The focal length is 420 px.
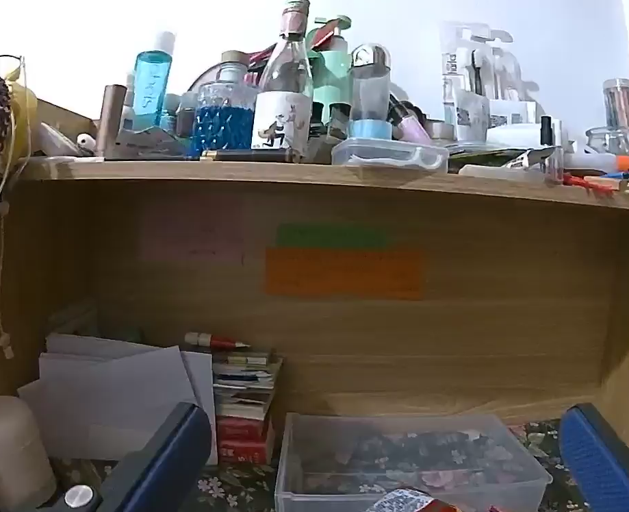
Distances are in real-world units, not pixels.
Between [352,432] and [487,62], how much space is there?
1.601 feet

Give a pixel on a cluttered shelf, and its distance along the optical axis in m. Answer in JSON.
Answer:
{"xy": [373, 173], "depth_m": 0.314}

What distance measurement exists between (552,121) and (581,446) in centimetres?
32.9

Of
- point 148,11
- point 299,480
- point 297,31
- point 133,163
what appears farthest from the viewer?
point 148,11

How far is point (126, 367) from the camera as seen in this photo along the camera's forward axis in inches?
15.93

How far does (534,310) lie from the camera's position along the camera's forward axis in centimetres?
53.6

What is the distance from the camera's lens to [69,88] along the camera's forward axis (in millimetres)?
533

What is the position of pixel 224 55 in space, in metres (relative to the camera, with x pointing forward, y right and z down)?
(0.371, -0.093, -0.192)

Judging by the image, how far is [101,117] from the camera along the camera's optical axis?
0.346 meters

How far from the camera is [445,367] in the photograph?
0.547 meters

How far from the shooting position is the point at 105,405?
0.396m

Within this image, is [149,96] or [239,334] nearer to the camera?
[149,96]

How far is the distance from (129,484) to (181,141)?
1.166ft

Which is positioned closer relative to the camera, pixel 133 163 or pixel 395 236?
pixel 133 163

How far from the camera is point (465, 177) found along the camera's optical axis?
12.34 inches

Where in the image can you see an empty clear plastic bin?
(406,460)

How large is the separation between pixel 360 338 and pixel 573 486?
0.336 m

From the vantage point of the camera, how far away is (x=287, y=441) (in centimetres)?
39.4

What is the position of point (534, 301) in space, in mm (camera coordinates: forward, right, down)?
(536, 310, 62)
